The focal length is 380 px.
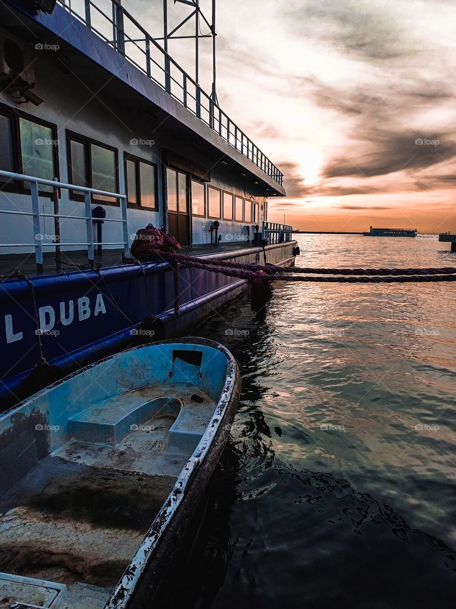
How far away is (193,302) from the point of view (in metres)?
9.30

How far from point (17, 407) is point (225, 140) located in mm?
14259

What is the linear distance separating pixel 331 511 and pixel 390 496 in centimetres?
66

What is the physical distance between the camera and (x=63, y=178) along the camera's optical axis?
7.75m

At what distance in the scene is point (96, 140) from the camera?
28.7ft

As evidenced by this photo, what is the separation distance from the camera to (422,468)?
4094 millimetres

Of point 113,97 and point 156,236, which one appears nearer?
point 156,236

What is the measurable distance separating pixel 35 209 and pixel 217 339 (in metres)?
5.49

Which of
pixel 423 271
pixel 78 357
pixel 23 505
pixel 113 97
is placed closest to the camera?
pixel 23 505

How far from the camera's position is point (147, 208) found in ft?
37.5

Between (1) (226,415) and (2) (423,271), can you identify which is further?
(2) (423,271)

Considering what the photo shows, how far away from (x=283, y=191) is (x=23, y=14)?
25204 mm

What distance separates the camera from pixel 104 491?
2.95m

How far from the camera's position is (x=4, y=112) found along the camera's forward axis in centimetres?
634

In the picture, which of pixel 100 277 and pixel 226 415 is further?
pixel 100 277

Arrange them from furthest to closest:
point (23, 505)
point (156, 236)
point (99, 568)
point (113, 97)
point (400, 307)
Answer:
point (400, 307) → point (113, 97) → point (156, 236) → point (23, 505) → point (99, 568)

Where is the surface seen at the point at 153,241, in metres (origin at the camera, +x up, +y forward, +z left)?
(1.17, 6.98, 1.39)

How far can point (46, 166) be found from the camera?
7367mm

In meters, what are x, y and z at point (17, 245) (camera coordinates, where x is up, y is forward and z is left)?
(0.62, 3.92, 2.20)

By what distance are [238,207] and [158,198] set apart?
11016 mm

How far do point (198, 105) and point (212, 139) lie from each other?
1.23m

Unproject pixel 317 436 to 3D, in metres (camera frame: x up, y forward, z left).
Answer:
(-1.66, 4.73, -1.13)

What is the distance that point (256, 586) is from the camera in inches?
107
